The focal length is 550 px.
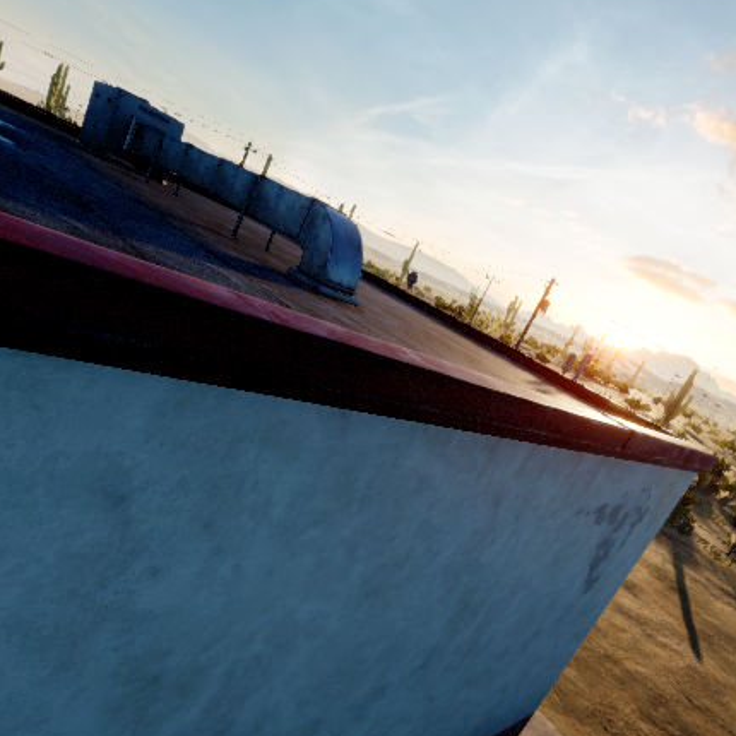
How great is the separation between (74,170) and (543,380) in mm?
5748

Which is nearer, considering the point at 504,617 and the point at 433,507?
the point at 433,507

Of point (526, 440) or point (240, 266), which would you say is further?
point (240, 266)

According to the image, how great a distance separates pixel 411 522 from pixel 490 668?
3104 millimetres

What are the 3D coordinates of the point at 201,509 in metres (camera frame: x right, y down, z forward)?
(-0.64, 0.55, 2.08)

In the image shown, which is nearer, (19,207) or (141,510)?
(141,510)

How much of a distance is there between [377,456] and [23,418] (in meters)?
1.48

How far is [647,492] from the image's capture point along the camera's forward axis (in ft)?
18.4

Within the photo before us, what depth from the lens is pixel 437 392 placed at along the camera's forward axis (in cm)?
252

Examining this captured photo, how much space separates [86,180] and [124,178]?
2.20m

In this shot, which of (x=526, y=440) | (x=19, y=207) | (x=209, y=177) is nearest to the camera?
(x=19, y=207)

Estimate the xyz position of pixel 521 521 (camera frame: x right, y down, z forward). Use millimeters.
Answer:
(1149, 1152, 3968)

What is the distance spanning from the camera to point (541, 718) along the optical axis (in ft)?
27.5

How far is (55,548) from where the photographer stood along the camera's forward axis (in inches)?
70.3

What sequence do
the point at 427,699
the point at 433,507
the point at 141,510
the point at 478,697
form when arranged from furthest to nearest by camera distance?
the point at 478,697
the point at 427,699
the point at 433,507
the point at 141,510

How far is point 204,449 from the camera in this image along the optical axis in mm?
1978

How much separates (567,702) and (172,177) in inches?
504

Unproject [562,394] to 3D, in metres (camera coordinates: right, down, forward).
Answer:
(2.37, 0.34, 6.59)

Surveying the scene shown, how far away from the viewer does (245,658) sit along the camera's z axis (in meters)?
2.67

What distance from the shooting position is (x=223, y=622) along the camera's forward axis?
2445 mm

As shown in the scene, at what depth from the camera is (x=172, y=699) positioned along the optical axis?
2.46 metres

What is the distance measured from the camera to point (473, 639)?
4.49m

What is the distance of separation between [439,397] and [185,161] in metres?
6.07
